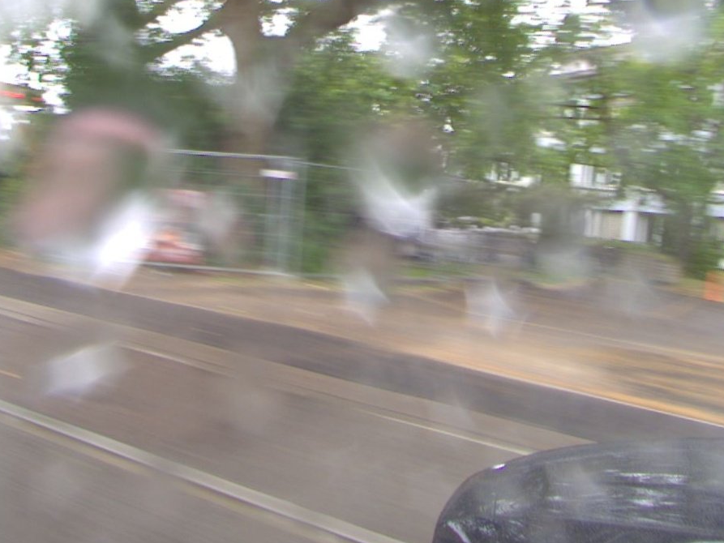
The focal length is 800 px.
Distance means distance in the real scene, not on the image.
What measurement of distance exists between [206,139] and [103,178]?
2335 mm

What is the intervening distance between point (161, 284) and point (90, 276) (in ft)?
3.56

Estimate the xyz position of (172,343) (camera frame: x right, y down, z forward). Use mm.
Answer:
(-1904, 690, 7912)

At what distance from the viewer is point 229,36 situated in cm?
1485

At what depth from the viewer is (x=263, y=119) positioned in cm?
1488

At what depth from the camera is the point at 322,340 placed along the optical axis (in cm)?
877

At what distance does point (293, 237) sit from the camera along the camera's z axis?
12.8 meters

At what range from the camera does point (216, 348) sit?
793 centimetres

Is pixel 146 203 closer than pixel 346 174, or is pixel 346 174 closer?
pixel 146 203

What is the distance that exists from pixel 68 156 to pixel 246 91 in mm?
3413

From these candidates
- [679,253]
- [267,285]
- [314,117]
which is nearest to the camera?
[267,285]

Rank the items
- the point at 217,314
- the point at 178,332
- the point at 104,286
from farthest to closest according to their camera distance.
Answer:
the point at 104,286
the point at 217,314
the point at 178,332

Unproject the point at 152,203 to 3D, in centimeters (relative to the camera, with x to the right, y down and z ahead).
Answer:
(-339, -104, 1259)

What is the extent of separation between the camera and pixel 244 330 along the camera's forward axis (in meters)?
8.78

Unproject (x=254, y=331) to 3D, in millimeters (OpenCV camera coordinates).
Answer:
(-1192, 630, 8735)

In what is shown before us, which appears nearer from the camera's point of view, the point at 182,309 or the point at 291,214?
the point at 182,309

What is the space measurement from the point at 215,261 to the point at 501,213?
46187 millimetres

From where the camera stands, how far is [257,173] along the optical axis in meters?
14.8

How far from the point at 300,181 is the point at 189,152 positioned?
2236 mm

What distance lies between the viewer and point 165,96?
1376 centimetres

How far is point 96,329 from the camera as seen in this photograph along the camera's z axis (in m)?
8.13

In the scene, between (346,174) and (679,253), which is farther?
(679,253)

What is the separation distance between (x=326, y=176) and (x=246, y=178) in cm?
252
